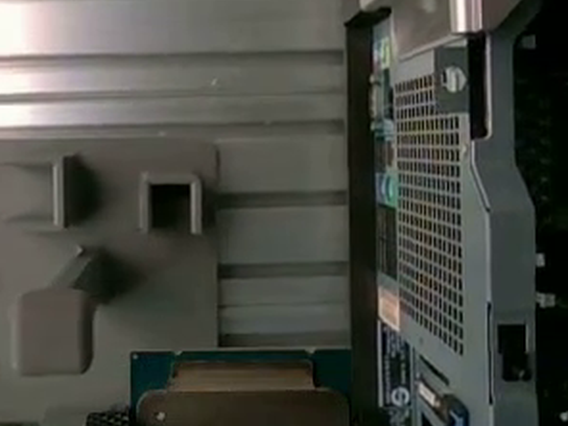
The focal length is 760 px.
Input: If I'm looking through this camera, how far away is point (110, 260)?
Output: about 0.418 metres
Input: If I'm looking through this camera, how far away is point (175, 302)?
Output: about 0.425 metres
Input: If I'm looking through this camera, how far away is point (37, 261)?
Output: about 0.412 metres
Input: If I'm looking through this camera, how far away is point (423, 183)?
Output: about 0.345 metres
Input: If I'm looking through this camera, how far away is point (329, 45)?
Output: about 0.431 metres
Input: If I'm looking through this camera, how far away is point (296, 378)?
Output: about 0.161 metres
